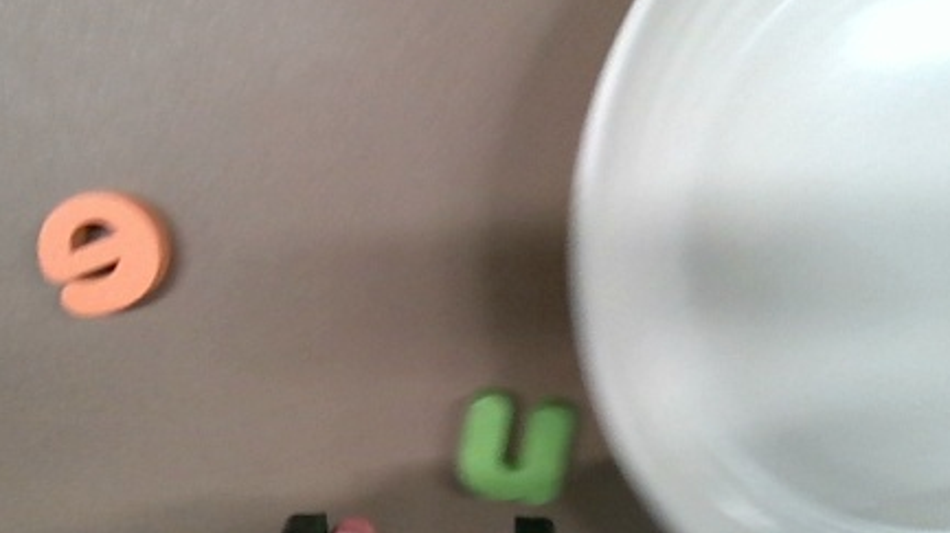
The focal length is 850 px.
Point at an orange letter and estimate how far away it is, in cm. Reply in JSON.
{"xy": [106, 248], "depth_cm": 18.2}
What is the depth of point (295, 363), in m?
0.20
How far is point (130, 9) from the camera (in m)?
0.18
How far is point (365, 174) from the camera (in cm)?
19.1
